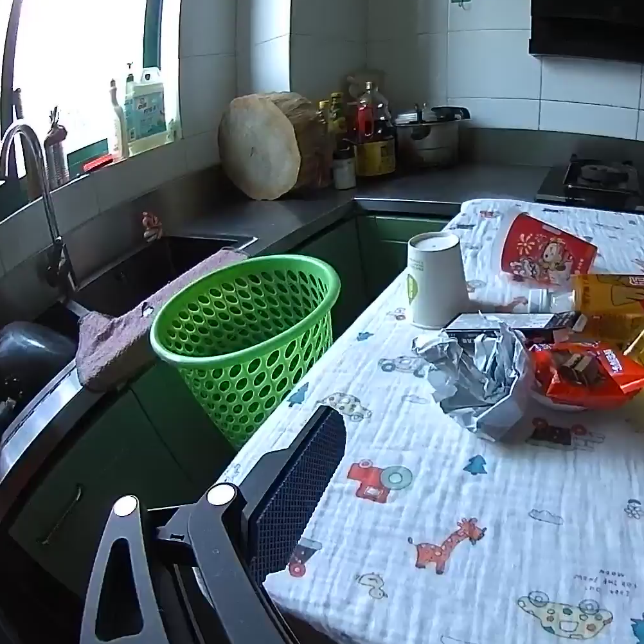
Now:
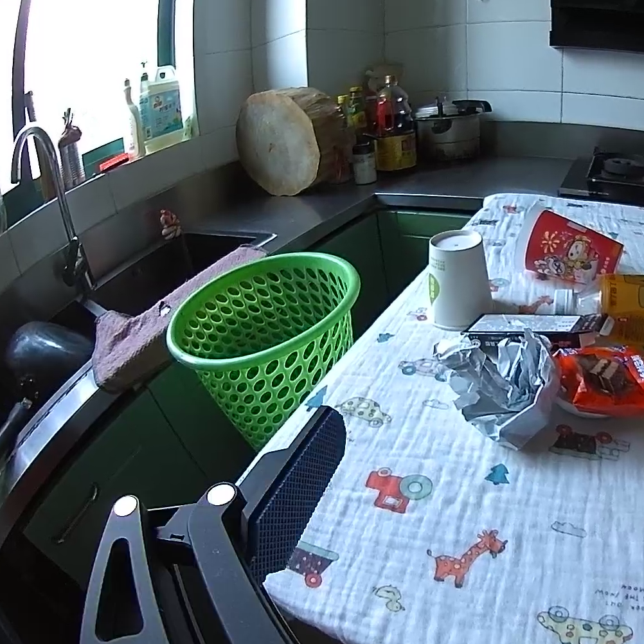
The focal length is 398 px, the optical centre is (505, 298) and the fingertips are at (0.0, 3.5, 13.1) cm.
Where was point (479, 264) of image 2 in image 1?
[457, 265]
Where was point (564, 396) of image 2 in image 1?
[539, 389]
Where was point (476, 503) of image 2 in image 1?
[455, 492]
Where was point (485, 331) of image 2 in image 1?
[462, 329]
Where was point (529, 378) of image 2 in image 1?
[504, 370]
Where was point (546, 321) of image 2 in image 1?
[521, 319]
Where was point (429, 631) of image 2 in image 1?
[412, 617]
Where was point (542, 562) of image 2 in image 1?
[521, 548]
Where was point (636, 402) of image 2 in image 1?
[609, 393]
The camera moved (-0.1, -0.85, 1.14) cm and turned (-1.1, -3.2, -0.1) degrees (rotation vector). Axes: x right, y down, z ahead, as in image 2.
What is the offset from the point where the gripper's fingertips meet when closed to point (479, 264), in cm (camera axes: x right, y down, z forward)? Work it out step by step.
Match in image 1: (457, 265)
Lens distortion: small
With the camera's turn undone = (457, 265) rotated by (1.1, 3.2, 0.1) degrees = (479, 257)
Disparity in y = 257 − 264 = -7 px, too small to triangulate
Depth by eye ≈ 38.4 cm
Right of the camera = (x − centre x) × depth ÷ focal length = (479 − 505) × 38.4 ÷ 398 = -2.5 cm
Down from the camera = (y − centre y) × depth ÷ focal length = (264 − 298) × 38.4 ÷ 398 = -3.3 cm
From the fingertips = (right, down, depth) − fingertips = (-2.5, -3.3, 38.4) − (0.0, 3.5, 13.1) = (-2.5, -6.8, 25.3) cm
Between the fingers? no
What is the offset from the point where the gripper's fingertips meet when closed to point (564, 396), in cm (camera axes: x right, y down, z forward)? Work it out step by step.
Match in image 1: (539, 389)
Lens distortion: too large to triangulate
Depth by eye ≈ 26.2 cm
Right of the camera ≈ 4.0 cm
Down from the camera ≈ 6.7 cm
From the fingertips = (right, down, depth) − fingertips = (4.0, 6.7, 26.2) − (0.0, 3.5, 13.1) = (4.0, 3.2, 13.1) cm
Between the fingers? no
